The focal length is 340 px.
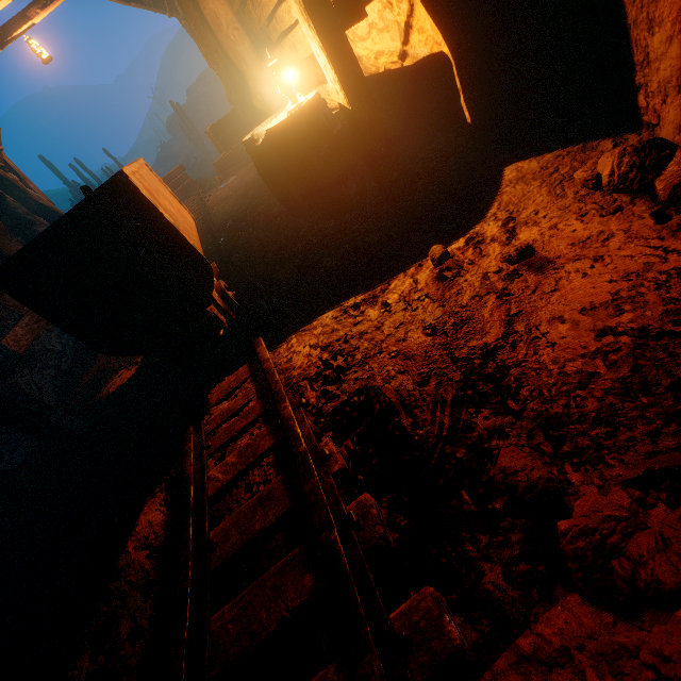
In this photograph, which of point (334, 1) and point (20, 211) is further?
point (20, 211)

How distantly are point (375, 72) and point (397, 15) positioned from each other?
67 cm

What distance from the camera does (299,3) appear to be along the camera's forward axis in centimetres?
254

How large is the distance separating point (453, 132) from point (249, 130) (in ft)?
21.5

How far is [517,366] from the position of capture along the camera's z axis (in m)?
1.56

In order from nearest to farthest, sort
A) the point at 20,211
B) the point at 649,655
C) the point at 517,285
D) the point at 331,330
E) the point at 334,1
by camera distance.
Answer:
the point at 649,655 < the point at 517,285 < the point at 331,330 < the point at 334,1 < the point at 20,211

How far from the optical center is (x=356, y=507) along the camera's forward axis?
54.7 inches

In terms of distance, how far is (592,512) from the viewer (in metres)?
0.99

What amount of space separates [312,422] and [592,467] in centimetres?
125

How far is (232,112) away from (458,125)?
7078mm

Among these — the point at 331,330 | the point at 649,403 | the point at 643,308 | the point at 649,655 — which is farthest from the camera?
the point at 331,330

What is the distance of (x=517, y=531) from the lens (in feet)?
3.93

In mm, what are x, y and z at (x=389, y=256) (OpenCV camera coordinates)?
(383, -646, 2635)

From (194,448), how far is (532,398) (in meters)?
1.98

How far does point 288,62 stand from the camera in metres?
4.05

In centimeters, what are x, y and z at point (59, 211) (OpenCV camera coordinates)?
(-600, -276, 726)

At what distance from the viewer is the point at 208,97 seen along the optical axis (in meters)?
32.4

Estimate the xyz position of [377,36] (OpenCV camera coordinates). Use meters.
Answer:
(0.35, -2.94, 3.29)

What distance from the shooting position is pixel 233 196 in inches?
285

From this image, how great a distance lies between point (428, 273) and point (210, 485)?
185 centimetres

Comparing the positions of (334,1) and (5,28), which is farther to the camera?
(5,28)

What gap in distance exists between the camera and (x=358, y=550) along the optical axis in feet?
4.07
